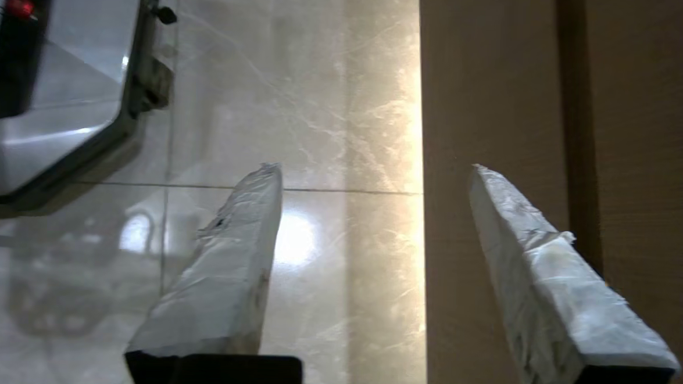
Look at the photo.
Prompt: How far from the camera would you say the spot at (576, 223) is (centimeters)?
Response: 31.6 cm

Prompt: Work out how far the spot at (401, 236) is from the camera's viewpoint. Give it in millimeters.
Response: 814 mm

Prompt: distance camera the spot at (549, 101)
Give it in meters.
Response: 0.347 m

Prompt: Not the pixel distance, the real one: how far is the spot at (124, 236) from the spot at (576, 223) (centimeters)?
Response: 69.3 cm

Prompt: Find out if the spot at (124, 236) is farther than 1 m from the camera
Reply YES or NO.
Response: NO

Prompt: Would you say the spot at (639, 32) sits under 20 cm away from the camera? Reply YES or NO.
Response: NO

